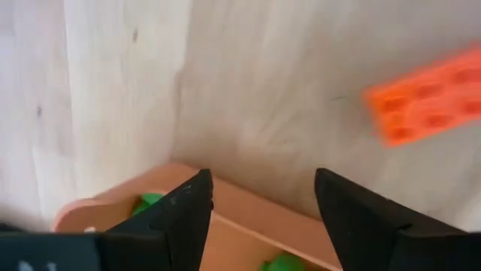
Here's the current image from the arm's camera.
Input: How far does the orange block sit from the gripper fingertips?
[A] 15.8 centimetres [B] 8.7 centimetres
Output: B
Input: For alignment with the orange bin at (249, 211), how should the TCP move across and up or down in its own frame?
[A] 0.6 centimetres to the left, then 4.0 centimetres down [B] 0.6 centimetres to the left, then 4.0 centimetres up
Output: A
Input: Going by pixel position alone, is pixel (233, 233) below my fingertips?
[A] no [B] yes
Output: B
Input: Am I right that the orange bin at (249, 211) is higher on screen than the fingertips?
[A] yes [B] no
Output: B
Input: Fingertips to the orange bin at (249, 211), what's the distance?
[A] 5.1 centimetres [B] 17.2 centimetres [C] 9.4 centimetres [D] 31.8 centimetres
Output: A
